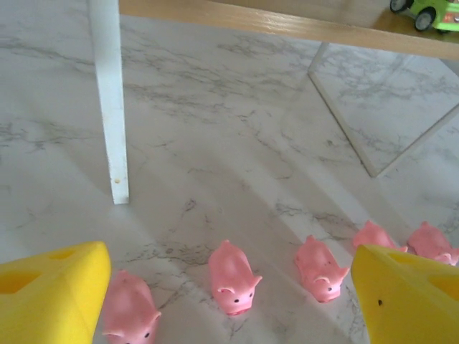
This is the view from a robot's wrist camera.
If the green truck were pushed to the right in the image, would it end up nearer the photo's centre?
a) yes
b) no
b
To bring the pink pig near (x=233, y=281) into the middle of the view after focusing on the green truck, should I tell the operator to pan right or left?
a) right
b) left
b
